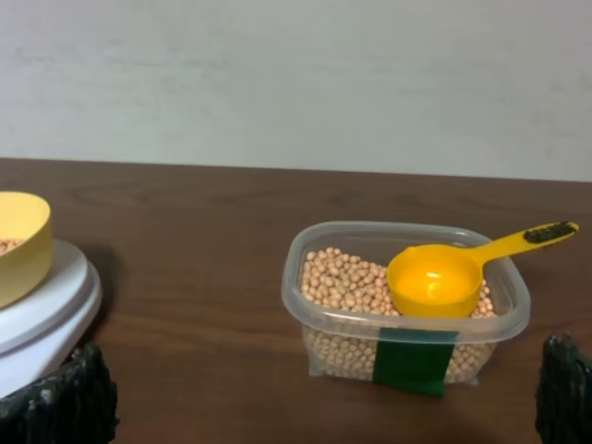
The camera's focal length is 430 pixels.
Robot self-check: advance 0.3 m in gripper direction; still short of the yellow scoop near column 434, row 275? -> No
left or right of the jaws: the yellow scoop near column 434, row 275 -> Right
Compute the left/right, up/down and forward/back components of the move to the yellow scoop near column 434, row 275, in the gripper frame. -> Right: 0.080 m; down: 0.077 m; forward: 0.187 m
